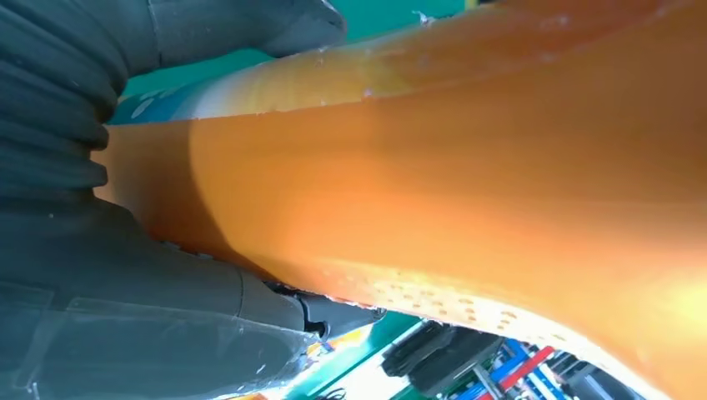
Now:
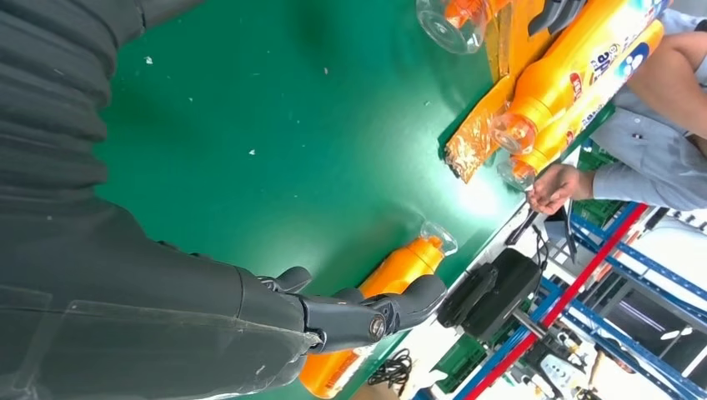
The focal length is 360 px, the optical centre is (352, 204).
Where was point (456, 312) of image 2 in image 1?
[402, 363]
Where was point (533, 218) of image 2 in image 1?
hidden
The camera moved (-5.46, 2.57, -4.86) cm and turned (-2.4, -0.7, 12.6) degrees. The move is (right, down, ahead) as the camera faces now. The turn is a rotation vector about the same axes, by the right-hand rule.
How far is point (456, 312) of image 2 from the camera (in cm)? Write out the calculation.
Match in image 1: (402, 363)
Lens distortion: small
Corrected for the turn = (402, 363) rotated by (2.4, 0.7, -12.6) degrees = (437, 331)
Disparity in x = 437 - 456 = -19 px
Pixels from centre = 437 - 352 = 85 px
Depth = (focal length * move right - pixels from centre * move ahead) / disparity = (360 * (-5.46) - 85 * (-4.86)) / (-19) = (-1965.6 - (-413.1)) / (-19) = -1552.5 / (-19) = 81.7 cm
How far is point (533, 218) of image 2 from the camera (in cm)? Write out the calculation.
Match in image 1: hidden, so can't triangulate
Depth ~ 91.3 cm
